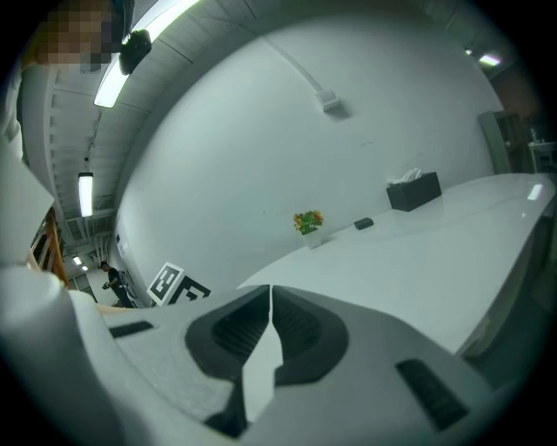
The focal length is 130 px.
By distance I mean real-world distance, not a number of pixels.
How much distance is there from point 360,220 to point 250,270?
0.638 meters

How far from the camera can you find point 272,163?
23.55 inches

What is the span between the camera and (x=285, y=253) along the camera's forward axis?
0.663 metres

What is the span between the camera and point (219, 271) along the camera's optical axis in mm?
837

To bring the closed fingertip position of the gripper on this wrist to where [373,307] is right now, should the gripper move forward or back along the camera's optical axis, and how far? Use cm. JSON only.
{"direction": "forward", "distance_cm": 4.5}

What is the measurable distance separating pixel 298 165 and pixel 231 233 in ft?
1.694

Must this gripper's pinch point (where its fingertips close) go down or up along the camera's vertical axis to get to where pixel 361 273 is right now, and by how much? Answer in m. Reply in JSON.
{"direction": "down", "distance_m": 0.057}

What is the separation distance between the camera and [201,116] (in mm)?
668

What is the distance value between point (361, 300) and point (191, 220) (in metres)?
0.983

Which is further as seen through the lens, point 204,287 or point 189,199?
point 189,199

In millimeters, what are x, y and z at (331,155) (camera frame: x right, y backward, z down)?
(255, -513, -296)

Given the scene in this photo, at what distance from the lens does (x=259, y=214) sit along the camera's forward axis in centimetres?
66.8

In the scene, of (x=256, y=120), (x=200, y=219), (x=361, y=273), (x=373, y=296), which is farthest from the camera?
(x=200, y=219)

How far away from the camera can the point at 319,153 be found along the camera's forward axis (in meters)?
0.526

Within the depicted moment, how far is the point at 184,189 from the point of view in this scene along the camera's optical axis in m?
0.808

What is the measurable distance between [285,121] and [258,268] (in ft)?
2.595

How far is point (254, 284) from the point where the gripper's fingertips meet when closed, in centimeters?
35.2

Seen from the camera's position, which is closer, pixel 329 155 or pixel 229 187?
pixel 329 155

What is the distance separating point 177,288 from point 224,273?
0.748 metres

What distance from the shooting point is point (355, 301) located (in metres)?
0.183

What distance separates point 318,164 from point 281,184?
7.63 inches

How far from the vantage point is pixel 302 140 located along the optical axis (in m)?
0.536

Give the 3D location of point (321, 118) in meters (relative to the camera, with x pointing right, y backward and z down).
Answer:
(0.222, -0.488, -0.475)

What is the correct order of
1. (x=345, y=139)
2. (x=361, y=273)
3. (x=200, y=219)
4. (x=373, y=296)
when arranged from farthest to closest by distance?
(x=200, y=219) > (x=345, y=139) > (x=361, y=273) > (x=373, y=296)

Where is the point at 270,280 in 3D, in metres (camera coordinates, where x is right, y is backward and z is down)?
(-0.009, -0.406, 0.186)

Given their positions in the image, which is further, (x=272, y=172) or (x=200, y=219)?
(x=200, y=219)

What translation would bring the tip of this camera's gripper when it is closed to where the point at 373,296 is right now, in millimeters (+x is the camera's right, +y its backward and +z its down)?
(175, -64, 71)
